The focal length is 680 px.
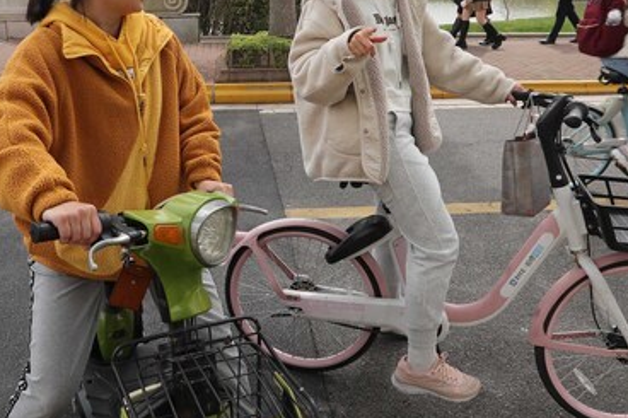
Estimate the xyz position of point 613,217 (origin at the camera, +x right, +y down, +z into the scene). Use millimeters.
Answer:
(998, 15, 2437)

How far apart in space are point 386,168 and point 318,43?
1.62ft

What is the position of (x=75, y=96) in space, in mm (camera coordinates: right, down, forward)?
(-662, -311, 1808)

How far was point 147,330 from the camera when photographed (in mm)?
3168

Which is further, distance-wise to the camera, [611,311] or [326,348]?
[326,348]

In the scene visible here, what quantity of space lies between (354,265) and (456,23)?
8743 mm

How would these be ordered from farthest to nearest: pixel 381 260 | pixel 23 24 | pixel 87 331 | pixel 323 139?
pixel 23 24, pixel 381 260, pixel 323 139, pixel 87 331

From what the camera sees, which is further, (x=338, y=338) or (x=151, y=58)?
(x=338, y=338)

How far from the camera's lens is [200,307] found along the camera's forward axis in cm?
162

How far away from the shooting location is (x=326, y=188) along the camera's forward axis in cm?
495

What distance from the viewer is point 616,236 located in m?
2.42

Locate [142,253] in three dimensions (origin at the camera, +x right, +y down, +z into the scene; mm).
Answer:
(-398, 99, 1558)

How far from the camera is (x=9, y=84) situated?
5.50ft

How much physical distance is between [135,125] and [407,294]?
1.23m

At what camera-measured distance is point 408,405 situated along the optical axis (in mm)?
2807

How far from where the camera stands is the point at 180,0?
37.0 ft

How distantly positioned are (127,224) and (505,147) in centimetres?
157

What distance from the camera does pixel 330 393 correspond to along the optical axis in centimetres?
286

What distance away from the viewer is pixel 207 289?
72.4 inches

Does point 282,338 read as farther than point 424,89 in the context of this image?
Yes

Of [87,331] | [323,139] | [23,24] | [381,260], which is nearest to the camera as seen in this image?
[87,331]

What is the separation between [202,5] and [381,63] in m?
13.1

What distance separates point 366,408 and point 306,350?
42cm
